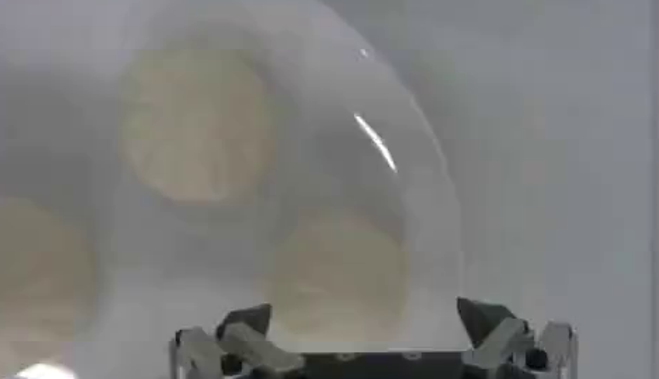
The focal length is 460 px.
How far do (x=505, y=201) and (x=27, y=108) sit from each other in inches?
10.90

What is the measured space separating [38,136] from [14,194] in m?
0.029

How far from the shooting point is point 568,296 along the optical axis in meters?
0.316

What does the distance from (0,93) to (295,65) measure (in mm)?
140

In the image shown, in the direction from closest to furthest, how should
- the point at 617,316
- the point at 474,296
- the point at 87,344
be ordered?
the point at 87,344 → the point at 474,296 → the point at 617,316

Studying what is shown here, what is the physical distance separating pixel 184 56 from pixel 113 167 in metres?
0.067

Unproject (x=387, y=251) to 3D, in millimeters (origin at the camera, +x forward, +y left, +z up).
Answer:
(270, -34, -37)

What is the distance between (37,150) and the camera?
218 mm

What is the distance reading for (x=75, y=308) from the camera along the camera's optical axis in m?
0.220

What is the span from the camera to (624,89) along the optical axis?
0.346m

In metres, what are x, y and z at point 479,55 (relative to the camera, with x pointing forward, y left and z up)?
(0.306, -0.101, 0.090)

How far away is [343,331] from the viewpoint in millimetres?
260

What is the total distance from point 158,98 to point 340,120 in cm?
9.8

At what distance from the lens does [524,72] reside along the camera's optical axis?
316 millimetres

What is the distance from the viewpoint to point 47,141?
0.220 m

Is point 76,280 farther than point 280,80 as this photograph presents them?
No

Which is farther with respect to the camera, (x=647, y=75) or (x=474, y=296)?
(x=647, y=75)

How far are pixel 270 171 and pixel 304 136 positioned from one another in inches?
1.08

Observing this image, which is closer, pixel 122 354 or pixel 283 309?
pixel 122 354

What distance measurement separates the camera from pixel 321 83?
0.850ft

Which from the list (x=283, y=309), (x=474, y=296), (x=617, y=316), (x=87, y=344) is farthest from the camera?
(x=617, y=316)

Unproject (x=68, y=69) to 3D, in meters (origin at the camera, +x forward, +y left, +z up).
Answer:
(0.222, 0.124, 0.057)

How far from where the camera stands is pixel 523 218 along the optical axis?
308mm
